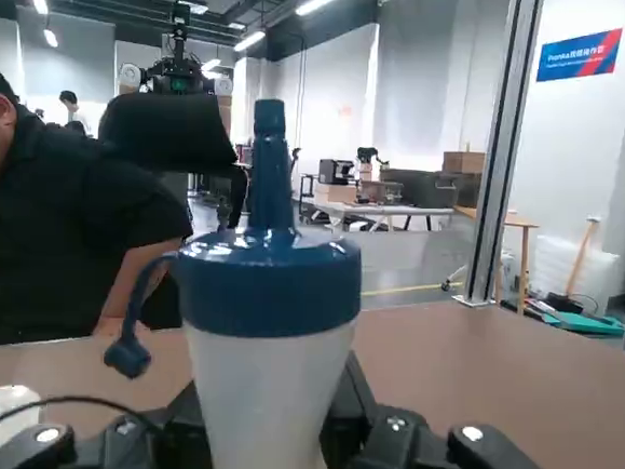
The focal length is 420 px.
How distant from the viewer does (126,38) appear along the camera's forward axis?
234.27 inches

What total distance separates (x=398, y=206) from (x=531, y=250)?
1.573 meters

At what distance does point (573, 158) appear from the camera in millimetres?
3192

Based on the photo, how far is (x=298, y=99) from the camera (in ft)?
21.195

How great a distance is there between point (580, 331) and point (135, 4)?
6.587 metres

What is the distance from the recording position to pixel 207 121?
3.319ft

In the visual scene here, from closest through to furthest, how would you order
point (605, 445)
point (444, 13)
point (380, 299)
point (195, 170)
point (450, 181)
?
point (605, 445)
point (195, 170)
point (450, 181)
point (380, 299)
point (444, 13)

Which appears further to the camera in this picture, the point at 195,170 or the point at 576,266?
the point at 576,266

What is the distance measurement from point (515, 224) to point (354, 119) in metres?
3.826

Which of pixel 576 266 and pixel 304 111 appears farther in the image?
pixel 304 111

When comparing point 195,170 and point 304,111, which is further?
point 304,111

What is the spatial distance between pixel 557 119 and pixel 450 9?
2083 mm

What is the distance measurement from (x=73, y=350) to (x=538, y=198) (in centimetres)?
367.9

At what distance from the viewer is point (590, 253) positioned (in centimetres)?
304.2

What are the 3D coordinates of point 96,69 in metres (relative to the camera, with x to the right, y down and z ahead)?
(-3.085, -2.355, 5.911)

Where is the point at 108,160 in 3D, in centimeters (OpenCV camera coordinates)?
(-38.1, -13.8, 77.4)

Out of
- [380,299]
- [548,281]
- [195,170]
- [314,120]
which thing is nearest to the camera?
[195,170]

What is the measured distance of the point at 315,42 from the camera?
620.6cm

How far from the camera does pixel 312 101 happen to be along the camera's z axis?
6.371 m

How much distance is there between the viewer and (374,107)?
5.686 metres

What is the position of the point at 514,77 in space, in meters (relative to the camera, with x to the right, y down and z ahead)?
(0.343, -0.267, 0.710)

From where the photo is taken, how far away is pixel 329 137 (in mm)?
6174

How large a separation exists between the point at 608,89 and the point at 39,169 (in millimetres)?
3548
